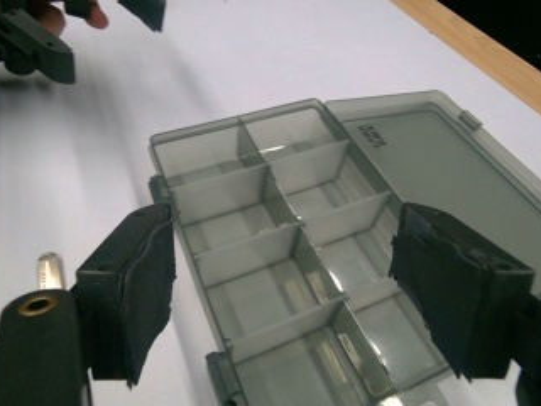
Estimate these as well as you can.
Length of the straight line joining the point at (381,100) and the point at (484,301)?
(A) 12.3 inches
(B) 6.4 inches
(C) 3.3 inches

A

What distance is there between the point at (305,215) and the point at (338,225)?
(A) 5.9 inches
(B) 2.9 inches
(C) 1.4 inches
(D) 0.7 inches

C

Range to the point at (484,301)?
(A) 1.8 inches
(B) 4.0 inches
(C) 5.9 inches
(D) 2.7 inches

D

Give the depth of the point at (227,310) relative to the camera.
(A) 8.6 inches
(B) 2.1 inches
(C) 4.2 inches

A

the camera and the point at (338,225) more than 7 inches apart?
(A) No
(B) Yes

B

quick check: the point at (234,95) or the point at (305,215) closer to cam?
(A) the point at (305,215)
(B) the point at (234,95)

A

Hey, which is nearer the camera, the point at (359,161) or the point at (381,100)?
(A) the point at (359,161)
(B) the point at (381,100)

A

